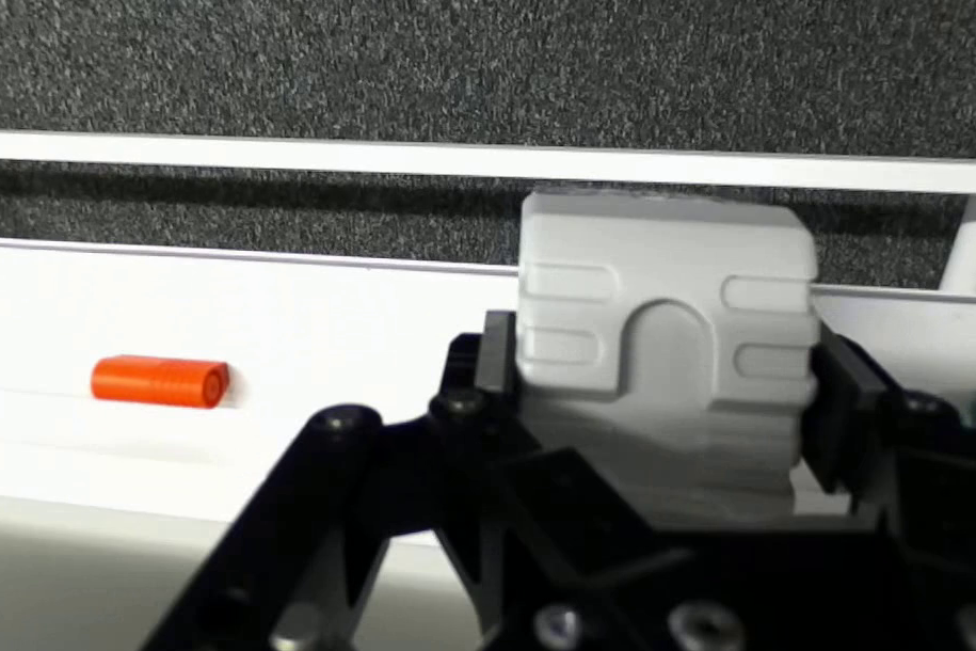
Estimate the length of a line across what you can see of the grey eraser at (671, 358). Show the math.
Physical size ≈ 6.0 cm
Endpoints: (517, 349), (808, 366)
Size in pixels = √((808 - 517)² + (366 - 349)²) = 291 px
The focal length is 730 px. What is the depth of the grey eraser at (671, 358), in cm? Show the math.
Depth = focal length × physical size / size in pixels = 730 × 6.0 / 291 = 15.1 cm
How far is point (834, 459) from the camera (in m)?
0.146
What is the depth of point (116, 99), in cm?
93.5
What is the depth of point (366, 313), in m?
0.249
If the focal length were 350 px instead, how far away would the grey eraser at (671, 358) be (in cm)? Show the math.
Depth = focal length × physical size / size in pixels = 350 × 6.0 / 291 = 7.2 cm
